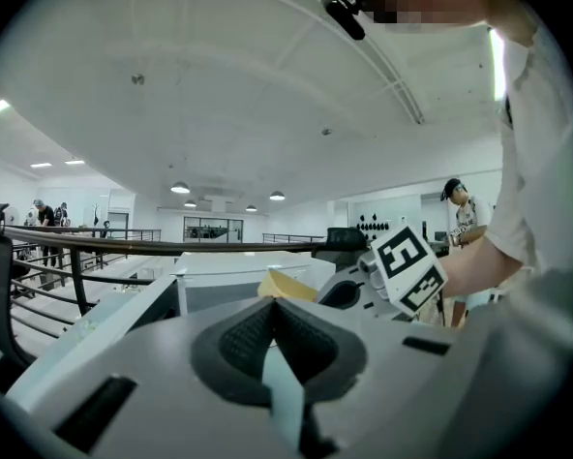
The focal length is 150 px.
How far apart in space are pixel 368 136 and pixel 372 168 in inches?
34.76

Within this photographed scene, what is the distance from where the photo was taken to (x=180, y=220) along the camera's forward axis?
19.318 feet

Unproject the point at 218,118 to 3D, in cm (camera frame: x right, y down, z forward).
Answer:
(-146.1, -242.1, 250.3)

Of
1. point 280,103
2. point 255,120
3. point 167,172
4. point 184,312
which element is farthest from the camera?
point 167,172

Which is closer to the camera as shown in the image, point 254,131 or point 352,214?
point 254,131

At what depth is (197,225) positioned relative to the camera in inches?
240.56

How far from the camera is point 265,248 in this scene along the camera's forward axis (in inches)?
38.02

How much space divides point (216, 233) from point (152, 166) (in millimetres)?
3898

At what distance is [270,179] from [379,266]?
5.888 m

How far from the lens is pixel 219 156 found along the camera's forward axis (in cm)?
387.0

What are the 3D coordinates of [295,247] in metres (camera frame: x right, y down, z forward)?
(0.068, 0.132, 1.070)

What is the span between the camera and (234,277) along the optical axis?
1.021ft

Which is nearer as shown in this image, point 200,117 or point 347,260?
point 347,260

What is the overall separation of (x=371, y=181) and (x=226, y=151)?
4103 mm

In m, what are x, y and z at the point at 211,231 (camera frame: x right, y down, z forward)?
(-3.500, 0.130, 6.326)

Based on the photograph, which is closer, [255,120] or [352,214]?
[255,120]

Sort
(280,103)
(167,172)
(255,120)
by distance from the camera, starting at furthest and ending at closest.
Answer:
(167,172) → (255,120) → (280,103)

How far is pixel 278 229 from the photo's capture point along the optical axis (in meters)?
6.734

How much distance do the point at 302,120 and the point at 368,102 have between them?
1.448 metres

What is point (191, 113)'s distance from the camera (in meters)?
2.164

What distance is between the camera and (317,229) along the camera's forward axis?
540.9cm

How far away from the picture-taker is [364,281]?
0.633 ft

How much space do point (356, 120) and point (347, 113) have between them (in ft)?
1.040
